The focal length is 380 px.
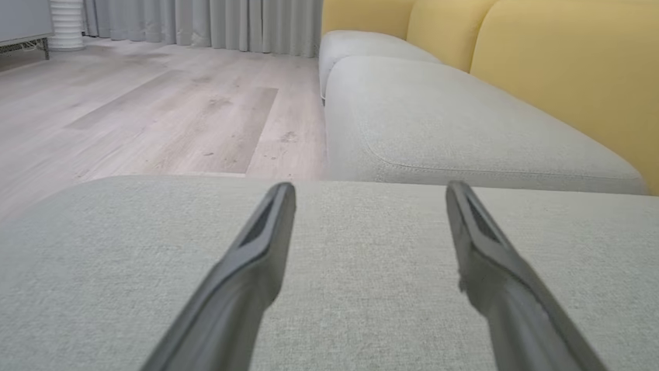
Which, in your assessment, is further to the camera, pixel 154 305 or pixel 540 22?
pixel 540 22

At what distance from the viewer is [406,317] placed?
246mm

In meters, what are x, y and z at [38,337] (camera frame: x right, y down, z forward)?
(-0.166, 0.087, 0.232)

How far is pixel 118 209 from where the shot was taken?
0.366 meters

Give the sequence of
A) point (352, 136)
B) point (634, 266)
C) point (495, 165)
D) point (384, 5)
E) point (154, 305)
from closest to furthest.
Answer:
1. point (154, 305)
2. point (634, 266)
3. point (495, 165)
4. point (352, 136)
5. point (384, 5)

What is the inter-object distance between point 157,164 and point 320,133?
0.660 m

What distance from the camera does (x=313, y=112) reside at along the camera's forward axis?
1945 mm

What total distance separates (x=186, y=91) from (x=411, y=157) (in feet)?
5.923

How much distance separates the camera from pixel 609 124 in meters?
0.786

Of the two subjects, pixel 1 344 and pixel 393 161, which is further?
pixel 393 161

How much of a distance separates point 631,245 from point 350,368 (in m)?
0.296

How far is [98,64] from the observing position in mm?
2507

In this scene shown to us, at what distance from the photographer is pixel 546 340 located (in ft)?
0.193

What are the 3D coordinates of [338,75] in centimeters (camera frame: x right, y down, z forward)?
(3.1, -38.5, 131.4)

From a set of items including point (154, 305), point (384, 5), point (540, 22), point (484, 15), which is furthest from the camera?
point (384, 5)

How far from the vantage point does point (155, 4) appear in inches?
131.68

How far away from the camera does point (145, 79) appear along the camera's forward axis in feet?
7.429

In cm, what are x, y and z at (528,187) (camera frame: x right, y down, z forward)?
(33.5, 0.4, 60.9)

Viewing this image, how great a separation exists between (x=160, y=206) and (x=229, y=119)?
1.451m

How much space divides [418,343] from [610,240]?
9.41 inches

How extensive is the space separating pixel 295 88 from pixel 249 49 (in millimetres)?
1447

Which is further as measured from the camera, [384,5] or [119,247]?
[384,5]

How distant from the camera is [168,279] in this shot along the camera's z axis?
276 mm
